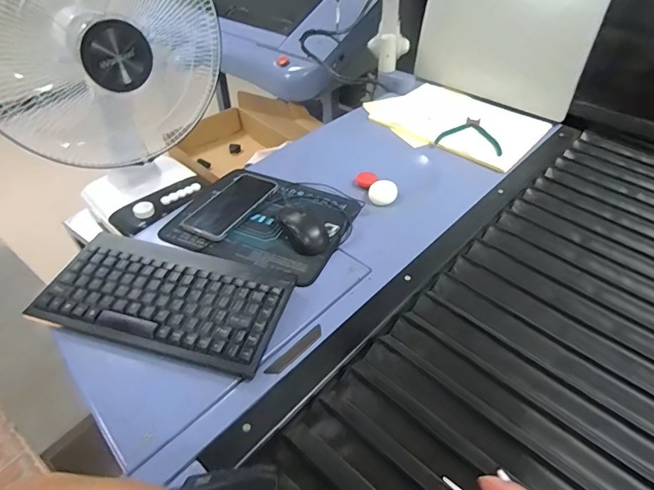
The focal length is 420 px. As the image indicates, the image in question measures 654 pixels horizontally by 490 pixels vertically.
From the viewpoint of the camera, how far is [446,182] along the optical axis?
735 mm

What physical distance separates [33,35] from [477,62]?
0.95 metres

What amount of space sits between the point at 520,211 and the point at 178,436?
59.0cm

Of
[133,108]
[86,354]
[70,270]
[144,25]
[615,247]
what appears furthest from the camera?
[133,108]

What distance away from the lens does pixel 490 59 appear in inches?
37.33

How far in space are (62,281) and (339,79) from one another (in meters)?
1.32

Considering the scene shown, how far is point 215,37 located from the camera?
3.040 feet

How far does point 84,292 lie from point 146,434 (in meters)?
0.20

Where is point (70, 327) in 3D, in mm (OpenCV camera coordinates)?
(-300, 97, 503)

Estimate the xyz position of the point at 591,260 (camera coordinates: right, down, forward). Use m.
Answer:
(0.388, 0.024, 0.615)

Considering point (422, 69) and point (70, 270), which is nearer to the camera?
point (70, 270)

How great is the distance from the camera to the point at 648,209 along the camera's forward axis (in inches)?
27.75

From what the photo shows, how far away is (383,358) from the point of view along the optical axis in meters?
0.51

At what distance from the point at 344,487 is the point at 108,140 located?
2.875 ft

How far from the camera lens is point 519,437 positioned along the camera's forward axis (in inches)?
17.37

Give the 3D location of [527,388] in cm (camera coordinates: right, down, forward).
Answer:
(22.7, 16.2, 47.6)

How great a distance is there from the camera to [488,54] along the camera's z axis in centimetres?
94.7

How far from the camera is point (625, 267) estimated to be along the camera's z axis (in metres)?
0.61

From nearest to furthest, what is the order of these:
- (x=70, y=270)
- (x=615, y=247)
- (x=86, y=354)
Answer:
(x=86, y=354) → (x=70, y=270) → (x=615, y=247)

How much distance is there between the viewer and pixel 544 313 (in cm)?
53.8

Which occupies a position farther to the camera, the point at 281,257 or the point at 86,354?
the point at 281,257

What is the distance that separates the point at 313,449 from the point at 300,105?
142.4 centimetres

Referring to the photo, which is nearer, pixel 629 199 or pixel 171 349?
pixel 171 349
